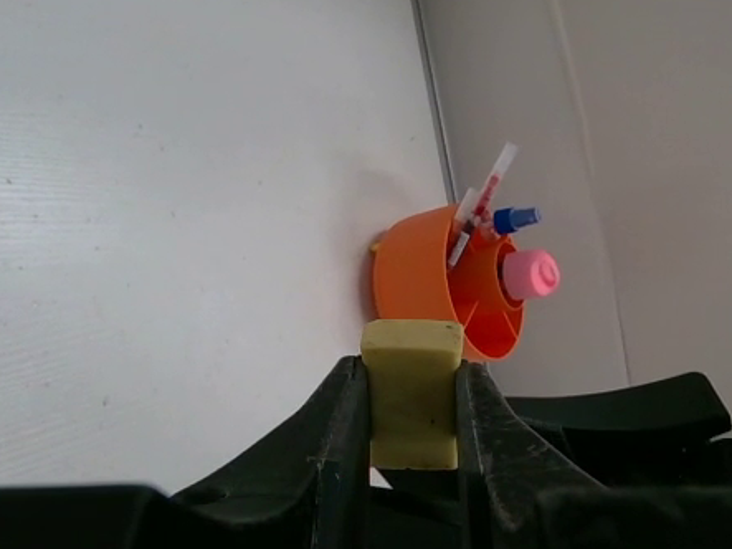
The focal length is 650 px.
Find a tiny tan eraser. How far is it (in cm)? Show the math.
Position in the image: (410, 358)
Edges: (412, 319), (412, 467)
Span in pixels = 467 - 319 = 148 px
Real span: about 3.3 cm
Distance from the camera = focal length * real span / span in pixels = 650 * 3.3 / 148 = 14.5 cm
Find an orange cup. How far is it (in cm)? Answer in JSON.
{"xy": [413, 285], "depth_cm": 55.0}
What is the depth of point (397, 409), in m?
0.14
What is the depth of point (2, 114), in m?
0.34
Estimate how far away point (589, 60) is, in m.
0.73
